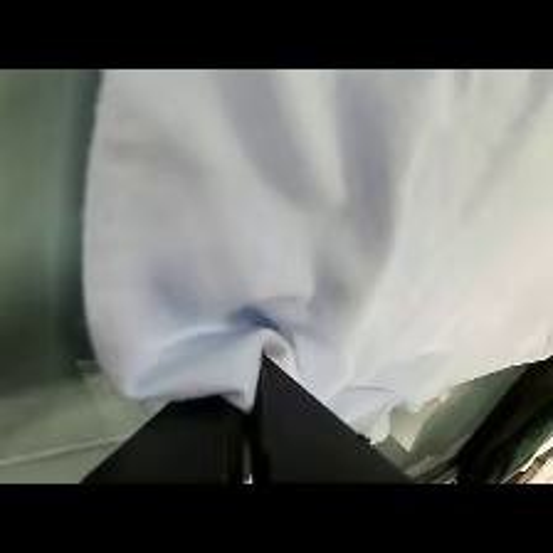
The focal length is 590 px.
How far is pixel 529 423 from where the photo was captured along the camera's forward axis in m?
0.760

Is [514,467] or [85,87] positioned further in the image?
[514,467]

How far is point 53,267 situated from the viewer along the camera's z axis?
0.115 metres

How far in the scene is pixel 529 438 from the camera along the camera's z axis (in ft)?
2.508

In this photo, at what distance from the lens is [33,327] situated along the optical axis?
0.396 feet

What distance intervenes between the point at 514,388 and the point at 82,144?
0.759 meters

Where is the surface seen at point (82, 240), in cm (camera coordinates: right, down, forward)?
(-3.4, -0.9, 11.6)

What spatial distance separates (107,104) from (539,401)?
2.525 feet

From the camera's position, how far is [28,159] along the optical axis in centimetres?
9.9

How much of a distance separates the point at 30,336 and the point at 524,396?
752 millimetres

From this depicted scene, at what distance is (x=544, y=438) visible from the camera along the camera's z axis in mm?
759

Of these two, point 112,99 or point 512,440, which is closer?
point 112,99

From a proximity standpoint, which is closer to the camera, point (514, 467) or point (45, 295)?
point (45, 295)

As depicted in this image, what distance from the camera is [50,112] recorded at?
0.317 ft

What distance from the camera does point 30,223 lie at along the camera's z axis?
4.18 inches

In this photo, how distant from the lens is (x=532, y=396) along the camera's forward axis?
0.750 metres

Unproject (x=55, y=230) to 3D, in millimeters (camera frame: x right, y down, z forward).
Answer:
(-38, -10, 111)

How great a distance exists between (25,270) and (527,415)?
774mm

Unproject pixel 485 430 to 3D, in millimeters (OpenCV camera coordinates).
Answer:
(301, 192, 785)

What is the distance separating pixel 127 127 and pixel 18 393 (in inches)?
2.49
